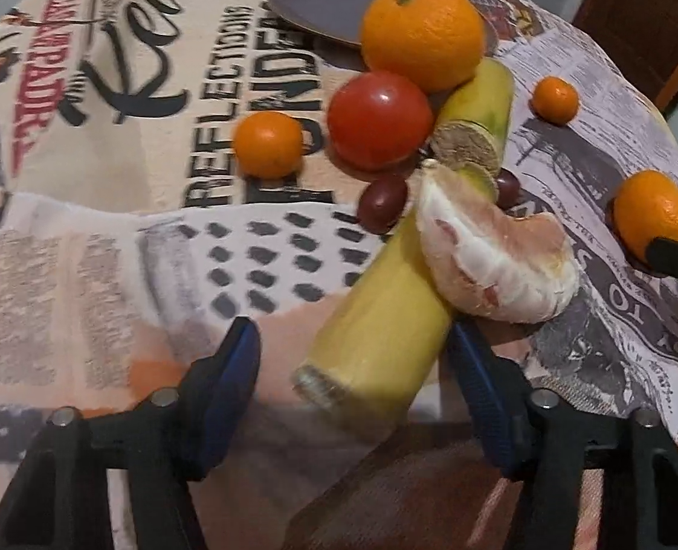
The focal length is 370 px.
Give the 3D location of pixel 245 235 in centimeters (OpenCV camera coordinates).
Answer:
(-3.9, -1.6, 14.9)

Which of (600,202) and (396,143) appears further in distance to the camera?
(600,202)

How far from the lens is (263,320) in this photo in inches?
5.16

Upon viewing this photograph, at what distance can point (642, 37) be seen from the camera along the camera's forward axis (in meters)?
1.11

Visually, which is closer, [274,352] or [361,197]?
[274,352]

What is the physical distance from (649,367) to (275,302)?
0.17 m

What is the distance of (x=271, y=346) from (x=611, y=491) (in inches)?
4.34

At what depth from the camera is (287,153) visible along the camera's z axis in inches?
6.06

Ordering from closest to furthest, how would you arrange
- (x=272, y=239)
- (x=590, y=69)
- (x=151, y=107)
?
(x=272, y=239) → (x=151, y=107) → (x=590, y=69)

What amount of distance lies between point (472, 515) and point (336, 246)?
11.3 centimetres

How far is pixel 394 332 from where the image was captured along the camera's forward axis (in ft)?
0.34

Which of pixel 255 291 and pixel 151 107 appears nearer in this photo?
pixel 255 291

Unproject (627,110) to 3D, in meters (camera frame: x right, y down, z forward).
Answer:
(0.279, -0.150, 0.251)

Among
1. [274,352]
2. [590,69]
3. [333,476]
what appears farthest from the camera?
[590,69]

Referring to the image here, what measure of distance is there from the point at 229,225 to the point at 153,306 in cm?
4.8

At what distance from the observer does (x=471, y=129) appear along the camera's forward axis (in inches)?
5.56

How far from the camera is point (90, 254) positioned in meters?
0.13

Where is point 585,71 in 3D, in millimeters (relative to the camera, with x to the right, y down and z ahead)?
(244, -194, 266)

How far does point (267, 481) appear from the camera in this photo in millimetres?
97

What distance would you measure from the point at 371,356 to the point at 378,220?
2.68 inches

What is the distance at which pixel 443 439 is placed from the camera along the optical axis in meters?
0.11

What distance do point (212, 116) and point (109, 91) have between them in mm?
77

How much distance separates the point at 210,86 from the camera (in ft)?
0.62
